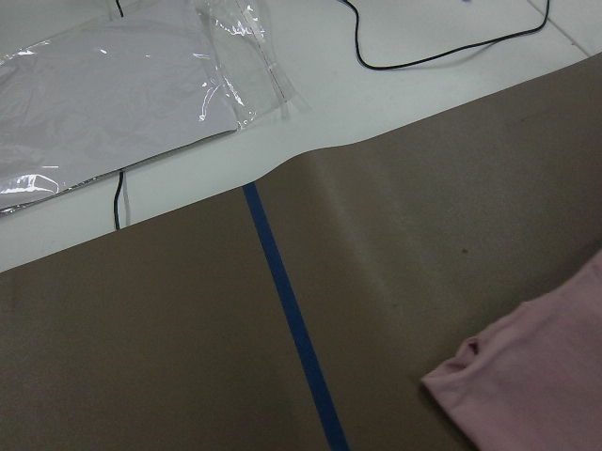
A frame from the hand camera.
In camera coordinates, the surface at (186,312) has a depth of 11.8 inches.
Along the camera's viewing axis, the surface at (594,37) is 20.1 inches out.
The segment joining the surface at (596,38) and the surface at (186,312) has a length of 21.7 inches.
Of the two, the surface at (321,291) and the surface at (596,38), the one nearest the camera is the surface at (321,291).
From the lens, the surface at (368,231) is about 12.2 inches away.
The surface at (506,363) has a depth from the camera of 10.0 inches.
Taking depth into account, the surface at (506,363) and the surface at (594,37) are 18.0 inches apart.
